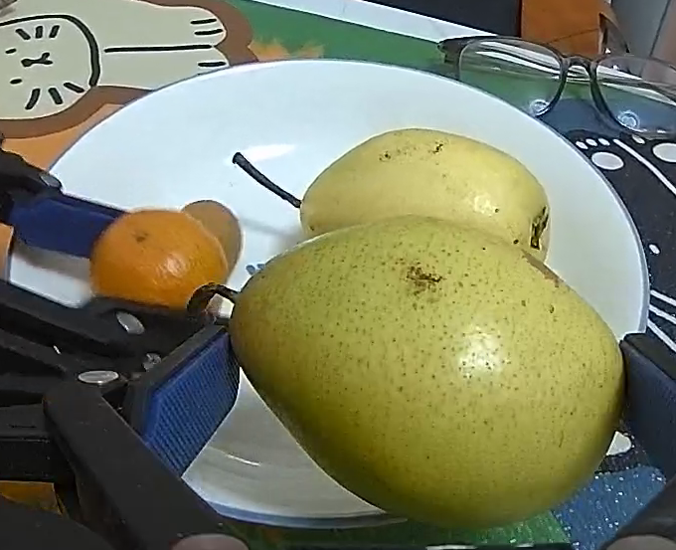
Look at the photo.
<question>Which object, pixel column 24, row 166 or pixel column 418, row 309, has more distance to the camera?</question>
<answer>Pixel column 24, row 166.</answer>
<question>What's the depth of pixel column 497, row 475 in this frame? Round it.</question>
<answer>11 cm.</answer>
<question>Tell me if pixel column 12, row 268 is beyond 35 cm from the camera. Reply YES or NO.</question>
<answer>NO.</answer>
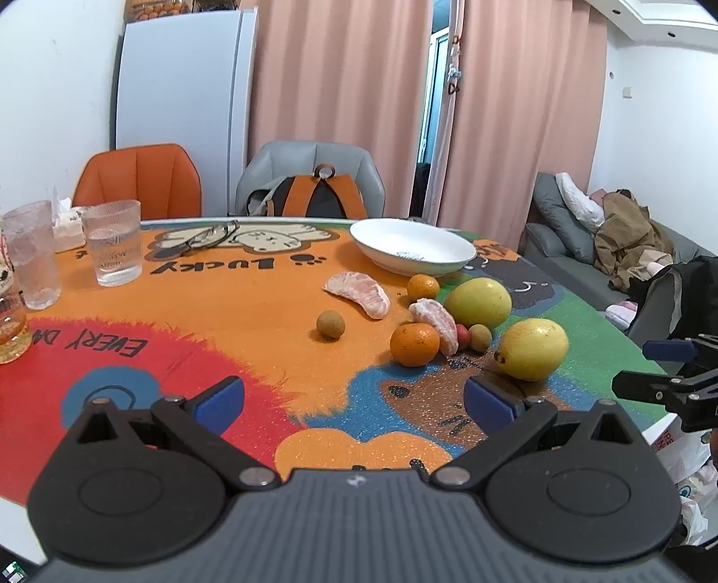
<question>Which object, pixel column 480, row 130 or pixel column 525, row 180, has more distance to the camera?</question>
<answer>Pixel column 525, row 180.</answer>
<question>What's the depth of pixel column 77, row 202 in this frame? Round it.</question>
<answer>75 cm.</answer>
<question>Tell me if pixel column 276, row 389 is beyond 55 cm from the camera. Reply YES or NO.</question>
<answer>NO.</answer>
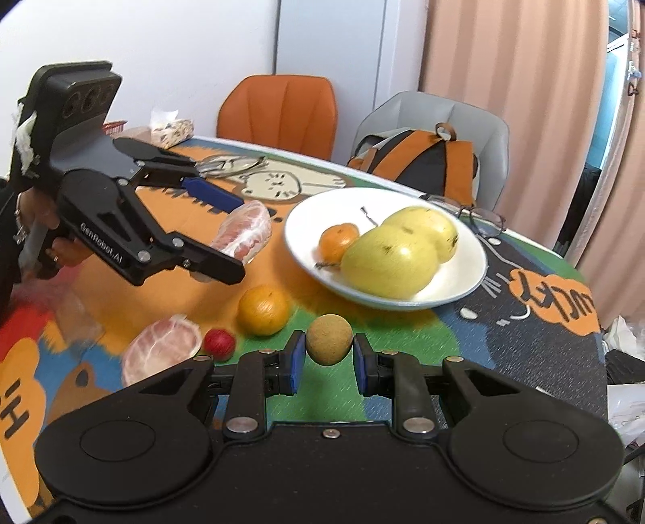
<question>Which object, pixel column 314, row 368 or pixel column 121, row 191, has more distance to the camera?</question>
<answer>Pixel column 314, row 368.</answer>
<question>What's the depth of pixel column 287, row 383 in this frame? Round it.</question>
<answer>10 cm.</answer>
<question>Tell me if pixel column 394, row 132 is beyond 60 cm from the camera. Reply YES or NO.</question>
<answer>YES.</answer>
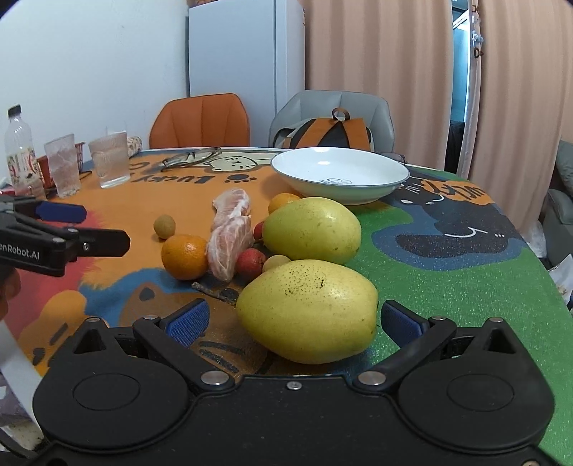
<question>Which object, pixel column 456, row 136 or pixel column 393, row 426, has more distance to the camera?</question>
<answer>Pixel column 456, row 136.</answer>
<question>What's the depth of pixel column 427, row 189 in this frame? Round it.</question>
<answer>41 cm.</answer>
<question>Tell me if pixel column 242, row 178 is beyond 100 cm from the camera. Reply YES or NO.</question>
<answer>NO.</answer>
